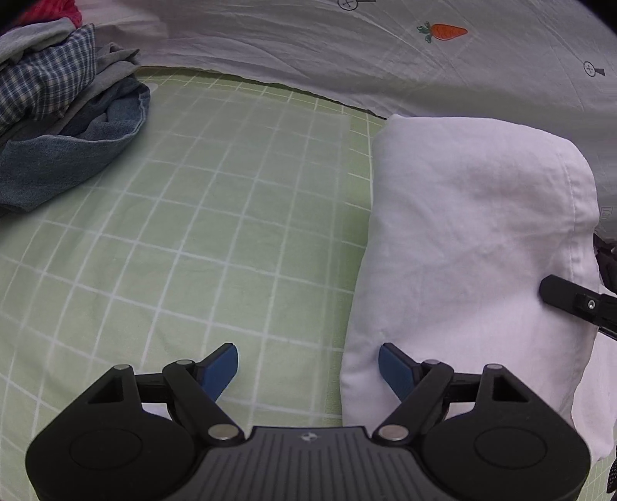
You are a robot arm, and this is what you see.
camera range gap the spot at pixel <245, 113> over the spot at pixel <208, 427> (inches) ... 9.5
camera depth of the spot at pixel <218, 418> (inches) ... 2.6
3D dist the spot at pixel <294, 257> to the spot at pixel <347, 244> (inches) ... 1.9
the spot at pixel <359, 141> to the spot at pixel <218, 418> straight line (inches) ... 13.7
